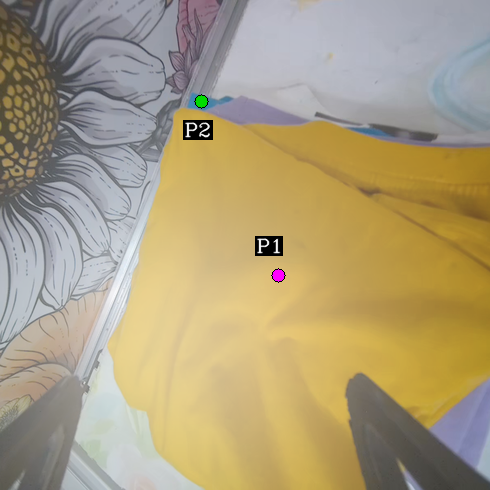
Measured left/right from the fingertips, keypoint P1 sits 0.04 metres to the right.
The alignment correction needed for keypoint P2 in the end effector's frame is 0.01 metres to the left and 0.08 metres up.
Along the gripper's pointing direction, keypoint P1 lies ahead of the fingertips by 0.07 metres.
